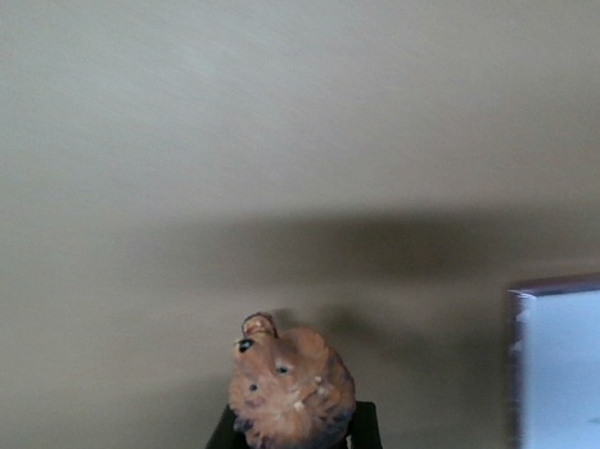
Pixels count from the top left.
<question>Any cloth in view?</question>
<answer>no</answer>
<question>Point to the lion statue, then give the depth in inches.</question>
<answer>column 289, row 399, 5.1 inches</answer>
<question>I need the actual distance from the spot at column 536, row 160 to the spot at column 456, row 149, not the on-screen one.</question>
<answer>1.3 inches</answer>
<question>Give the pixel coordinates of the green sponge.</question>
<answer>not found</answer>
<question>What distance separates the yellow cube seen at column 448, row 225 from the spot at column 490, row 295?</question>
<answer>can't see any yellow cube</answer>
